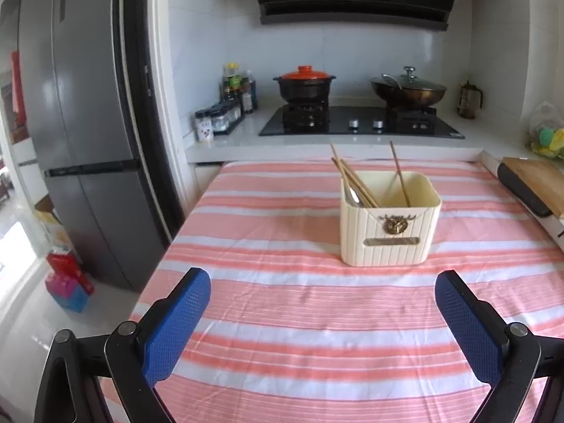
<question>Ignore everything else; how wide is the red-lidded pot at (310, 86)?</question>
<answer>7.8in</answer>
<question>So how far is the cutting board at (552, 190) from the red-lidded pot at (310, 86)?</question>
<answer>34.4in</answer>
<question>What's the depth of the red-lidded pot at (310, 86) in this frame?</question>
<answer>37.3in</answer>
